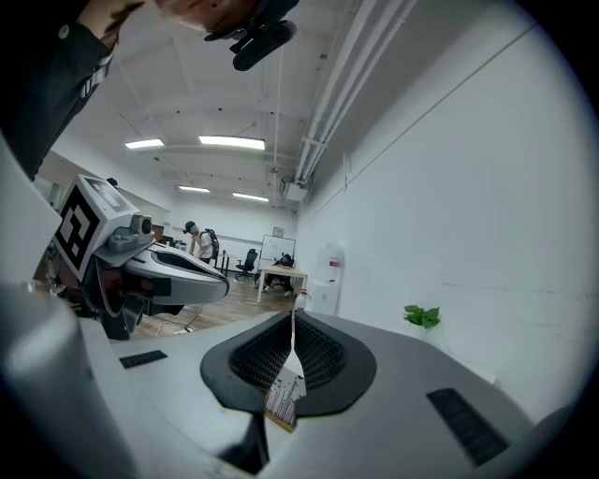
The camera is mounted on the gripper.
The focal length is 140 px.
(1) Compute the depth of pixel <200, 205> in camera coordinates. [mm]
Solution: 4905
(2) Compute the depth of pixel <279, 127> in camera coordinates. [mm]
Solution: 2305
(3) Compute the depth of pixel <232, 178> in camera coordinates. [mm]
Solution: 4165
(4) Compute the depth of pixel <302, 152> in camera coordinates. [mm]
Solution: 1978
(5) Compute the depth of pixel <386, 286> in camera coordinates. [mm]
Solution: 856
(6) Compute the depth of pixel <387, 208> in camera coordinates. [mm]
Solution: 958
